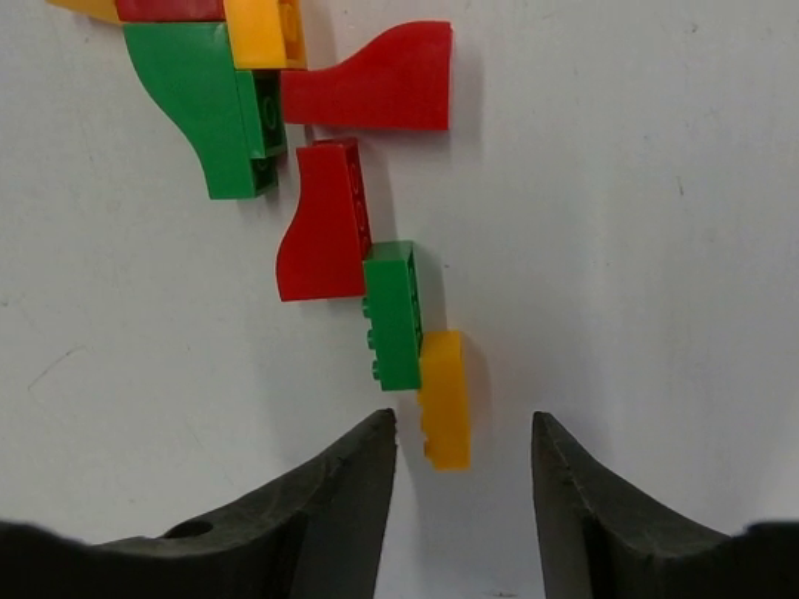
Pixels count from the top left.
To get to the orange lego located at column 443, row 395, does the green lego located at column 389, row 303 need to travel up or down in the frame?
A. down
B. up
A.
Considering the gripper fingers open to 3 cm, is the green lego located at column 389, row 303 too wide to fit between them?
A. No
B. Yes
A.
